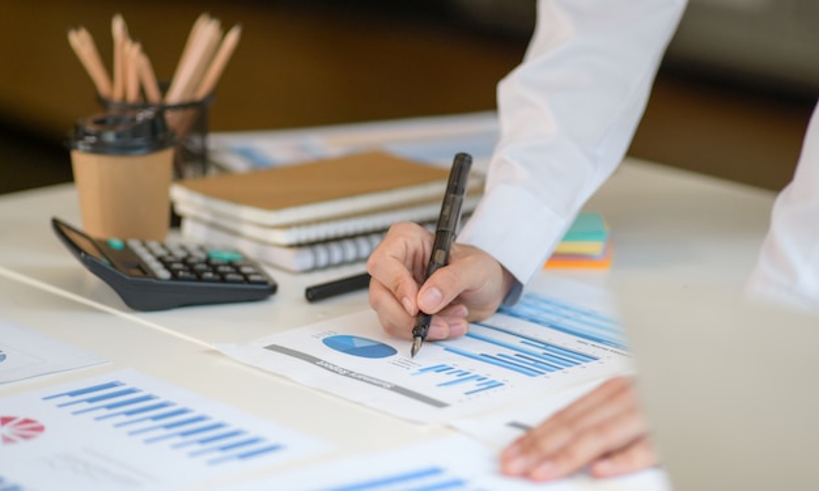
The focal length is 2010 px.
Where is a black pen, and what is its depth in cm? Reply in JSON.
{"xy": [444, 236], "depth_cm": 128.2}
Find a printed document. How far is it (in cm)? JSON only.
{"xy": [458, 363], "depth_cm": 120.4}
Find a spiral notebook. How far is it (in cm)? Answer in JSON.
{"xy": [314, 190], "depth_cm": 144.4}
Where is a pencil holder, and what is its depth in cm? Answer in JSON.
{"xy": [183, 128], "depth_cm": 153.8}
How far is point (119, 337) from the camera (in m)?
1.24
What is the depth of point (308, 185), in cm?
146.3
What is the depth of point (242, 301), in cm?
130.6
